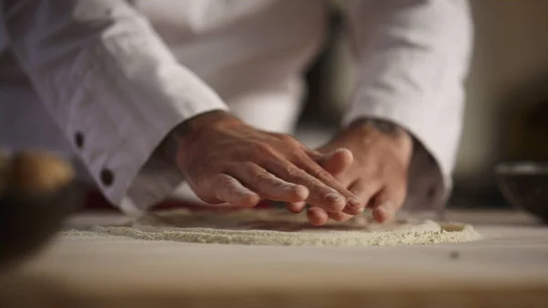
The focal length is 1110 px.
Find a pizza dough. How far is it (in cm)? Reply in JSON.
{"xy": [283, 228], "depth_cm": 99.1}
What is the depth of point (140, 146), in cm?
118.2
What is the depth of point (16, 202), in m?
0.699
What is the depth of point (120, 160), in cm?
119.6
